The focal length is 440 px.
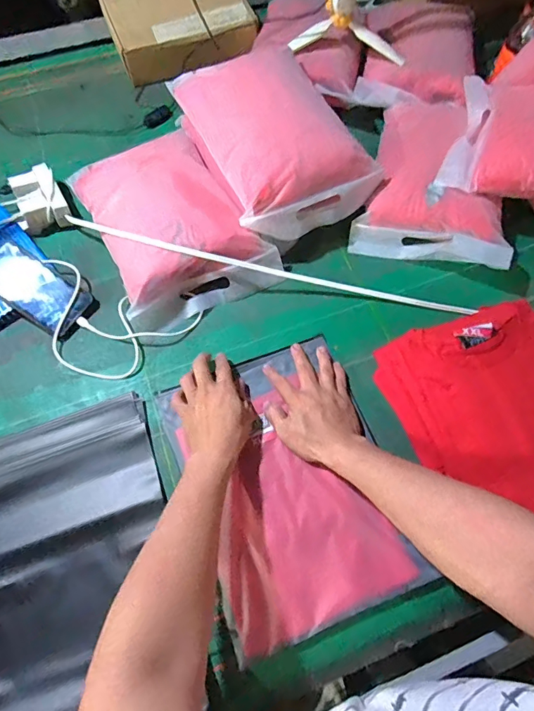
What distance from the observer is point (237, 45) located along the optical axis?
84.3cm

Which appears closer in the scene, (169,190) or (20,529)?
(20,529)

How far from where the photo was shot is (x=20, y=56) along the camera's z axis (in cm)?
93.8

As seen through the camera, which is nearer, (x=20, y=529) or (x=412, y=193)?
(x=20, y=529)

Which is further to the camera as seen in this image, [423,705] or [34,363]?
[34,363]

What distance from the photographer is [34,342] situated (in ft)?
2.114

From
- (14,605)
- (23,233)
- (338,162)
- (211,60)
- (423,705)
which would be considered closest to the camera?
(423,705)

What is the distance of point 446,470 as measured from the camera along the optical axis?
535 millimetres

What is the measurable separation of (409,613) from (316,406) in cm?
25.6

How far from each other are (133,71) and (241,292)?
0.509 meters

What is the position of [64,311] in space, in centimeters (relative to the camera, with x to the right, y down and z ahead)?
(-29.7, -6.4, 65.5)

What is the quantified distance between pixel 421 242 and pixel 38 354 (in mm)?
597

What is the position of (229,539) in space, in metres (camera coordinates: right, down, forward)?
(-0.045, 0.220, 0.532)

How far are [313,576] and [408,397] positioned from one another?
0.243m

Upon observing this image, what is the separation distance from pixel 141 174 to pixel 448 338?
19.63 inches

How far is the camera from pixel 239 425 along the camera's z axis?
0.536 meters

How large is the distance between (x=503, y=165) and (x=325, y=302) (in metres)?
0.325

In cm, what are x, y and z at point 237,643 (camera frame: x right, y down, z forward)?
(-3.2, 31.5, 48.5)

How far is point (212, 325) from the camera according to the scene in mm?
665

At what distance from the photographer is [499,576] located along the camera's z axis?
0.353 m

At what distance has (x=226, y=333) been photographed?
0.662 meters

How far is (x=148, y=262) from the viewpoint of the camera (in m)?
0.627

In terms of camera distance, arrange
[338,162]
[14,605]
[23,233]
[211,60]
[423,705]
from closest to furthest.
[423,705] < [14,605] < [338,162] < [23,233] < [211,60]
